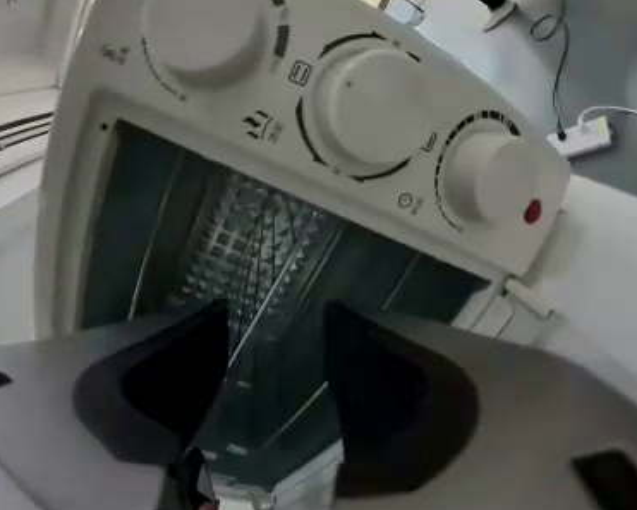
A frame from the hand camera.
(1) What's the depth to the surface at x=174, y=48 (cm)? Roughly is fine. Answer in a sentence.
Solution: The surface at x=174, y=48 is at a depth of 5 centimetres.
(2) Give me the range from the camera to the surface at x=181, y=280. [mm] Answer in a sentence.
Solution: The distance from the camera to the surface at x=181, y=280 is 395 millimetres.
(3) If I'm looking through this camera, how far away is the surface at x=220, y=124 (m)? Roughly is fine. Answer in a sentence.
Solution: The surface at x=220, y=124 is at a depth of 0.08 metres.
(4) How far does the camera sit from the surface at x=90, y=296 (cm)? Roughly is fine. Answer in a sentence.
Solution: The surface at x=90, y=296 has a depth from the camera of 12 centimetres.
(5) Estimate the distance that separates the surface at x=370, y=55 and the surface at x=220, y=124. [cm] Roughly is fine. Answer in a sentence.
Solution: Going straight from the surface at x=370, y=55 to the surface at x=220, y=124 covers 5 centimetres.
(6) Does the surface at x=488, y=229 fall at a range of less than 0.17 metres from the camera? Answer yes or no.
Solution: Yes
